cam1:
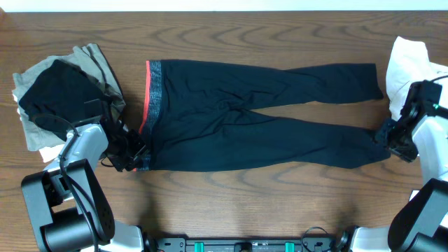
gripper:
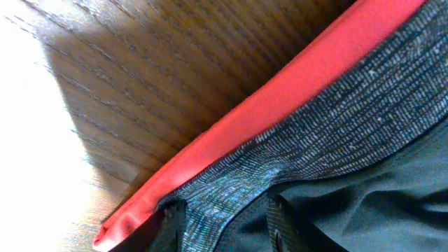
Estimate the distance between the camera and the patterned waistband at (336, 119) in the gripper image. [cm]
roughly 7.8 centimetres
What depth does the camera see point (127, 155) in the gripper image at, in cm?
roughly 7.7 centimetres
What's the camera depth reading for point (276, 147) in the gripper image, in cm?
roughly 8.0 centimetres
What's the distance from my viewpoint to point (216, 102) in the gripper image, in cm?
roughly 7.6 centimetres
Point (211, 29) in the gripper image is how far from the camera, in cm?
roughly 6.2 centimetres
